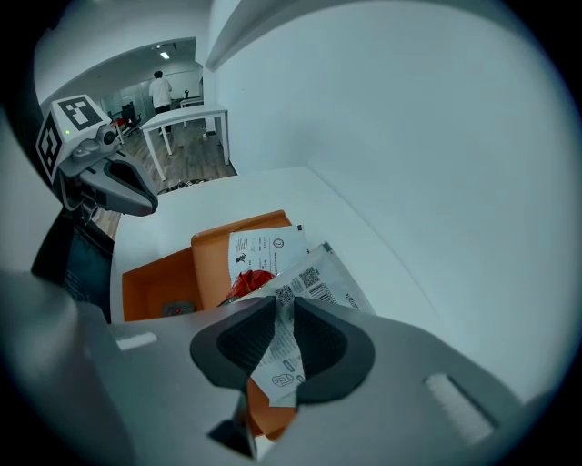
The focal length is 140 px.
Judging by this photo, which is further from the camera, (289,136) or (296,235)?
(289,136)

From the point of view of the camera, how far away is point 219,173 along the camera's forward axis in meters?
1.718

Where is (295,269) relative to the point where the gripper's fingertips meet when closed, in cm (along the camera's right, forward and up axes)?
(1.2, 1.1, 1.8)

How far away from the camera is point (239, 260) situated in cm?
14.2

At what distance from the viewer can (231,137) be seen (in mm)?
1360

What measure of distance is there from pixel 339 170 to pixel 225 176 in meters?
1.740

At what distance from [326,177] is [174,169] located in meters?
2.403

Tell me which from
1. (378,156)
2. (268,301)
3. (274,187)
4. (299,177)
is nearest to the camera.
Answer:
(268,301)

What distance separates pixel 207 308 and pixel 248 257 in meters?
0.071

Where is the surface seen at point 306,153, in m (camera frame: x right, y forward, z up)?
(0.063, 0.472, 0.284)

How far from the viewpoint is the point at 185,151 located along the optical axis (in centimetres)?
203.0

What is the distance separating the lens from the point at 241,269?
5.32 inches

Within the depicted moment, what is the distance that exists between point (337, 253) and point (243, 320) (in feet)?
0.798

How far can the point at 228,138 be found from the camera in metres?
1.496

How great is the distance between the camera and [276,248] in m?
0.163

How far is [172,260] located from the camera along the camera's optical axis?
0.518 ft

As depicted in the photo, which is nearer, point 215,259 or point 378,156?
point 215,259

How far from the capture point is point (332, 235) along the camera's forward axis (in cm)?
30.1

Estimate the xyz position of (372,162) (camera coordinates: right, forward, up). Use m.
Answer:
(0.204, 0.287, 0.164)

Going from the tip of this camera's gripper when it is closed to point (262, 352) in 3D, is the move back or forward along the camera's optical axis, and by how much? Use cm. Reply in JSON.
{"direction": "back", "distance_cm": 2.2}

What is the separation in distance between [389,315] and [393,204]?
0.242 m

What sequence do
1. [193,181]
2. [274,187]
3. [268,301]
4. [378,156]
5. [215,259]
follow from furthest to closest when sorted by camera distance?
[193,181]
[274,187]
[378,156]
[215,259]
[268,301]

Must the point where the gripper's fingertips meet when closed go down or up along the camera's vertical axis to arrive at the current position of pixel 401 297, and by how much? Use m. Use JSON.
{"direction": "down", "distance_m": 0.094}

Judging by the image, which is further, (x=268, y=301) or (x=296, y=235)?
(x=296, y=235)

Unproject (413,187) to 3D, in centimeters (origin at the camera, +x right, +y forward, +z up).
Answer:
(26.1, 22.4, 8.9)

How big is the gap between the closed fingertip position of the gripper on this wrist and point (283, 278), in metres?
0.014

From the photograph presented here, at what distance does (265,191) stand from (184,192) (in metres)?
0.221
